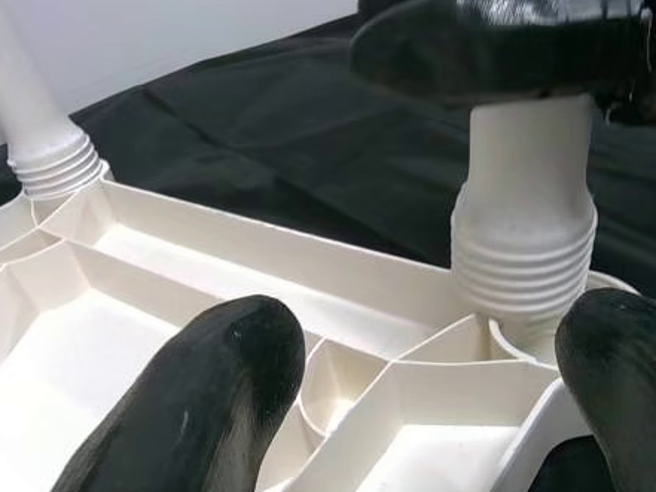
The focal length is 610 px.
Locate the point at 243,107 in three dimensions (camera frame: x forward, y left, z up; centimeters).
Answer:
(47.2, 6.3, 10.4)

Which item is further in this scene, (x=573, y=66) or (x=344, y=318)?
(x=344, y=318)

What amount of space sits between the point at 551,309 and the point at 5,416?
0.728 ft

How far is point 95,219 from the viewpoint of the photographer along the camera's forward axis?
0.342 m

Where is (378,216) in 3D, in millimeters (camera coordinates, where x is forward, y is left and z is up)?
(326, -27, 16)

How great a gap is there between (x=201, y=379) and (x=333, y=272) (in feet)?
0.649

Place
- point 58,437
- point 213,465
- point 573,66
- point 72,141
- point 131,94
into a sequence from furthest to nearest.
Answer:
1. point 131,94
2. point 72,141
3. point 58,437
4. point 573,66
5. point 213,465

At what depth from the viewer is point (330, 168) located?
1.239 feet

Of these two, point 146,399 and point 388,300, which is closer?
point 146,399

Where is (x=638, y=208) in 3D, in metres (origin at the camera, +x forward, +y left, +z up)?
(0.291, -0.154, 0.019)

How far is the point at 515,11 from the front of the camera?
0.116 metres

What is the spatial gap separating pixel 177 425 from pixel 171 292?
0.737ft

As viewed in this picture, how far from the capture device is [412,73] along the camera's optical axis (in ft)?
0.425

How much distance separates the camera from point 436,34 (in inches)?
4.76

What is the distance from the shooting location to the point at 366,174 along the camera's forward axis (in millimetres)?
365

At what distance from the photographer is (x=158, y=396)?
0.068 metres

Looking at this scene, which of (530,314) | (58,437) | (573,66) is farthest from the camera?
(58,437)

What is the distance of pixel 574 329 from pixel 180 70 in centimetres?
52.8

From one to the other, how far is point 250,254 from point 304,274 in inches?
1.38

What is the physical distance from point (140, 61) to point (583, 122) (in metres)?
0.474

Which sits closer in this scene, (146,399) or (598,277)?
(146,399)

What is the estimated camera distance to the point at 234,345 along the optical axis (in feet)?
0.263

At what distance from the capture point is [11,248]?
31.1cm
